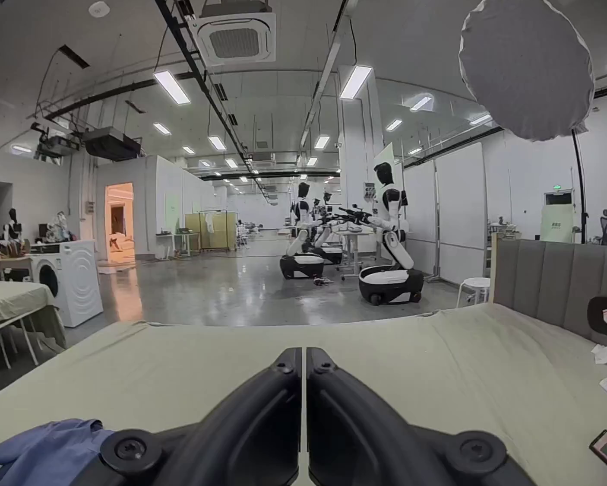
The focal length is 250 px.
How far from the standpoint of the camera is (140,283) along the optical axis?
12.151 feet

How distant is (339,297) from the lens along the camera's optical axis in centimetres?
290.2

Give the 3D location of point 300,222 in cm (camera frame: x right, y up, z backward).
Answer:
(-5.1, 32.0, -385.4)

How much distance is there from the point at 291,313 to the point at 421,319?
5.447 feet

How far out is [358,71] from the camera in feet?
11.021

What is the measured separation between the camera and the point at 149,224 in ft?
19.665

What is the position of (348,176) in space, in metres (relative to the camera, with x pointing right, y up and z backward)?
(1.116, 1.637, -5.869)

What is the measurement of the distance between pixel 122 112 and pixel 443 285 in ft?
30.808

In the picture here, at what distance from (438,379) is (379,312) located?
71.80 inches

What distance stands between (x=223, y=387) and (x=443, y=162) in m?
3.517

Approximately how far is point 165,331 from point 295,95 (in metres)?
7.619

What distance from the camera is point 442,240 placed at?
10.139 ft

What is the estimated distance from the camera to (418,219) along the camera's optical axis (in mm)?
3690

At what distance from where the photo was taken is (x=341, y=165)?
599.5cm

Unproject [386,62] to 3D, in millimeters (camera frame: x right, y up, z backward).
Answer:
(2117, 4638, -4963)

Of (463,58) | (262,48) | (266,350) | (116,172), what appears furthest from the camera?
(116,172)

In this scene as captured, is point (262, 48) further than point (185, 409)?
Yes

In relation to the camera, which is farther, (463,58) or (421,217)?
(421,217)

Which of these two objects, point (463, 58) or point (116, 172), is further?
point (116, 172)

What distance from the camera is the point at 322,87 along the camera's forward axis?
5.085 metres

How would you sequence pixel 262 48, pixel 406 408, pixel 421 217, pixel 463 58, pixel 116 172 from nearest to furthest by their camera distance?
pixel 406 408
pixel 463 58
pixel 262 48
pixel 421 217
pixel 116 172

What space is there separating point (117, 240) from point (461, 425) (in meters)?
8.462

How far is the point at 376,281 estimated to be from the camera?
8.137ft
